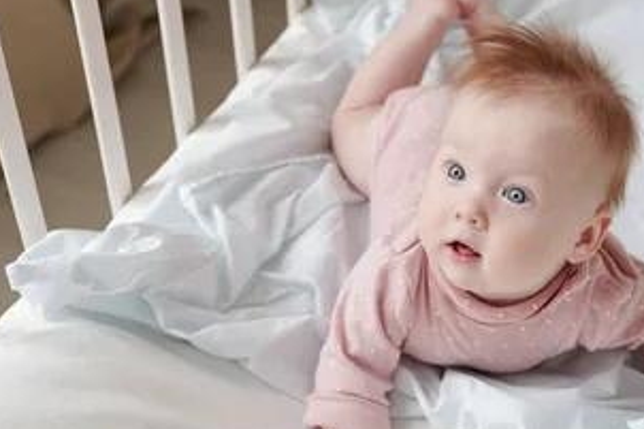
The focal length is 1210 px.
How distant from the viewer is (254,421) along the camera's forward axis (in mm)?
913

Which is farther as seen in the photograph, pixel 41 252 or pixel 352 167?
pixel 352 167

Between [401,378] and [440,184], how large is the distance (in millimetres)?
162

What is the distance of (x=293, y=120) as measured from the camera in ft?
3.84

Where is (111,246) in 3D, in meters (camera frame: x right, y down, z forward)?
(-0.16, 0.03, 0.97)

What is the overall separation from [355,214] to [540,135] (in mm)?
324

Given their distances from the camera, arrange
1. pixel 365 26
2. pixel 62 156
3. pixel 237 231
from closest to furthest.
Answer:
pixel 237 231, pixel 365 26, pixel 62 156

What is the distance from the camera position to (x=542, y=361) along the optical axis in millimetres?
963

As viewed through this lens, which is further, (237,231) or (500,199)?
(237,231)

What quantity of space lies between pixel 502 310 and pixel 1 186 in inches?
35.1

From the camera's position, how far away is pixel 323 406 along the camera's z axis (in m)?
0.90

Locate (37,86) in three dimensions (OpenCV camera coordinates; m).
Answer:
(-0.36, -0.16, 1.60)

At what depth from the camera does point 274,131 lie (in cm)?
115

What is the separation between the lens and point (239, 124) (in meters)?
1.15

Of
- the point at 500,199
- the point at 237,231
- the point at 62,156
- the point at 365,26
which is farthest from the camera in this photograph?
the point at 62,156

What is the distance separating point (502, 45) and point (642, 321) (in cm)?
24

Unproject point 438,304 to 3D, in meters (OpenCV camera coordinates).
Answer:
(0.09, 0.07, 0.92)

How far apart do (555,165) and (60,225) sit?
0.87 m

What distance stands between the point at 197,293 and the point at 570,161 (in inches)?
12.6

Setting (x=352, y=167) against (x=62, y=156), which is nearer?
(x=352, y=167)

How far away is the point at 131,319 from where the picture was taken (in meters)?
0.96

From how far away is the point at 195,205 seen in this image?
1.05 metres

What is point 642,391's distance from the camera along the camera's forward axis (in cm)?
95
